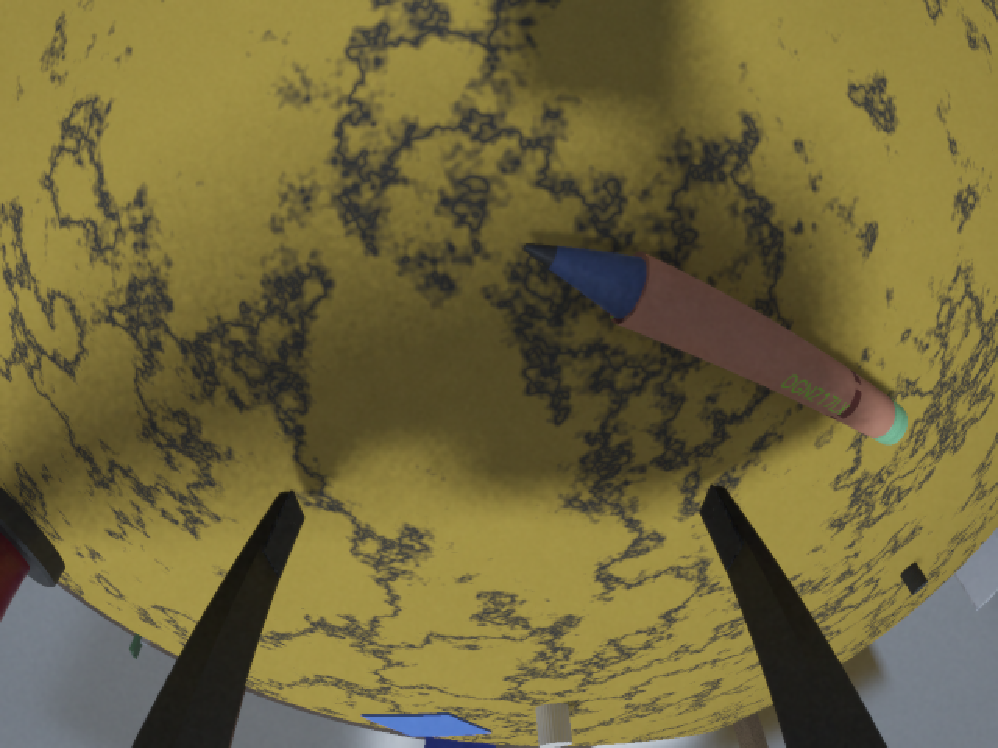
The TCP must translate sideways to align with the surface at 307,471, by 0.053 m left.
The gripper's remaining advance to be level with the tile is 0.011 m.
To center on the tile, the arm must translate left.
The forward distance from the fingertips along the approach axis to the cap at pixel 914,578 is 0.007 m.
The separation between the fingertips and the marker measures 0.066 m.
